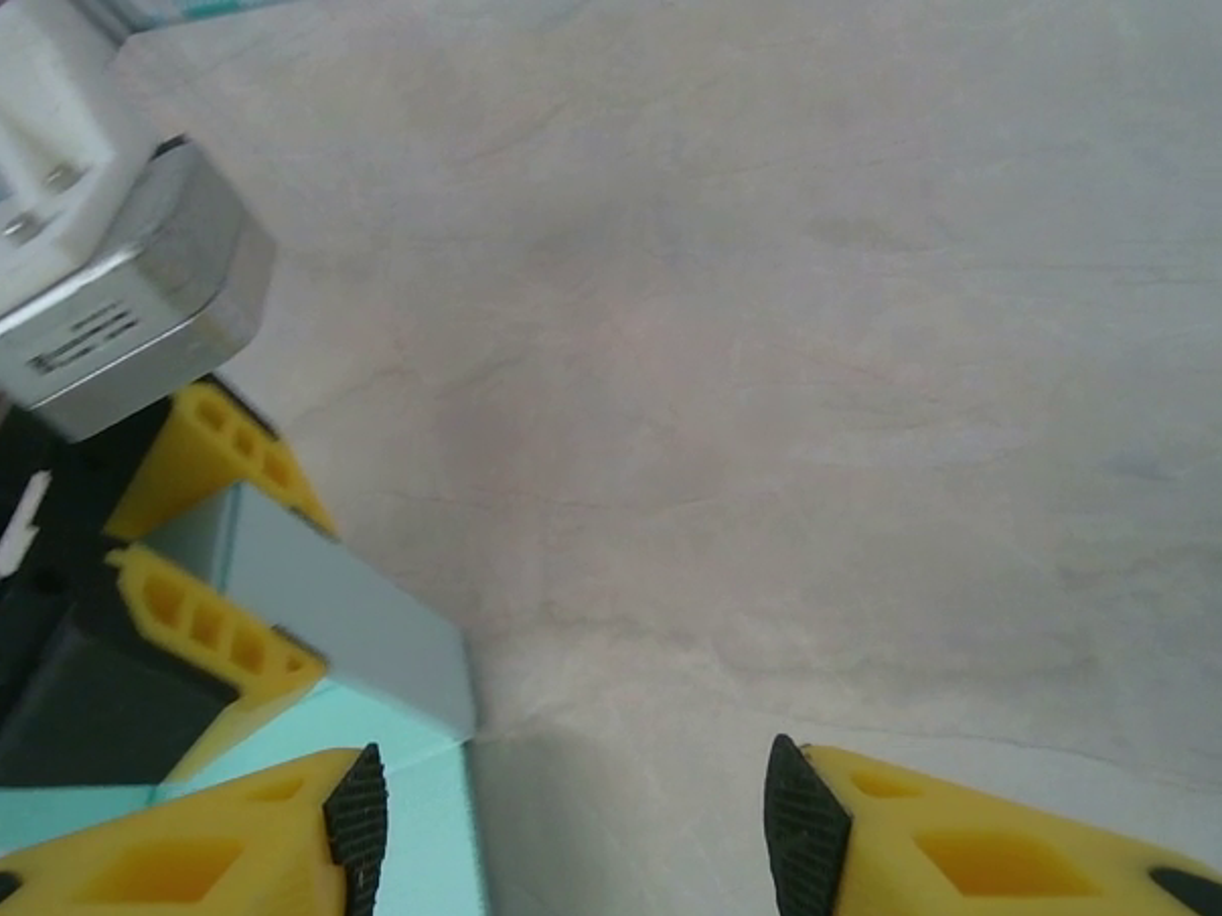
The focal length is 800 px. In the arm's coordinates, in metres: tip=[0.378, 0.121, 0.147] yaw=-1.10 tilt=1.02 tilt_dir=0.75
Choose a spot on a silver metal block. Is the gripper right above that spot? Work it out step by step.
Silver metal block: pixel (118, 304)
Spot straight below the gripper: (792, 860)
Gap right in the image: about -0.062 m
Gap up in the image: about 0.070 m
Image right, in the arm's axes = (cos(yaw), sin(yaw)) = (cos(-1.10), sin(-1.10)) = (0.454, -0.891)
Image up, in the arm's axes = (-sin(yaw), cos(yaw)) = (0.891, 0.454)
Move = gap right * image right + gap up * image up = -0.062 * (0.454, -0.891) + 0.070 * (0.891, 0.454) = (0.034, 0.087) m
Goal = tip + move = (0.378, 0.121) + (0.034, 0.087) = (0.412, 0.208) m
Distance to move = sqrt(0.034^2 + 0.087^2) = 0.093 m
Lined up (within 0.02 m)? 0.093 >= 0.02, so no
